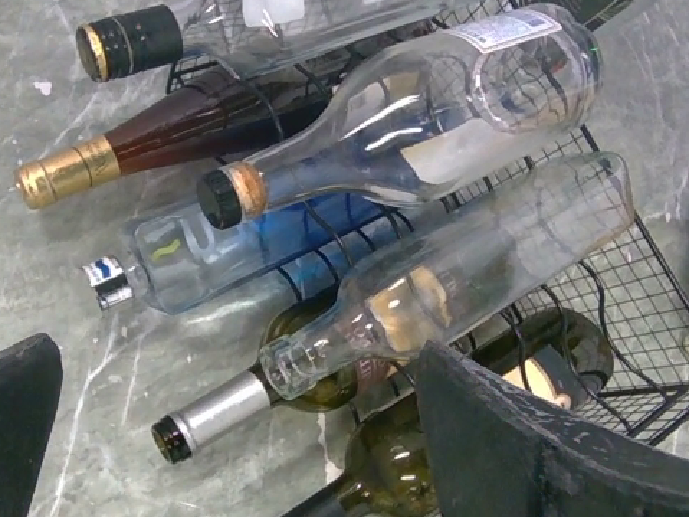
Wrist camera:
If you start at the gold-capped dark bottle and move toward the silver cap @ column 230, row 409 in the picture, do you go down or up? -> Down
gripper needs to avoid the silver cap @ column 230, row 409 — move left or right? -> Right
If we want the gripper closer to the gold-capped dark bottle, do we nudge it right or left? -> Left
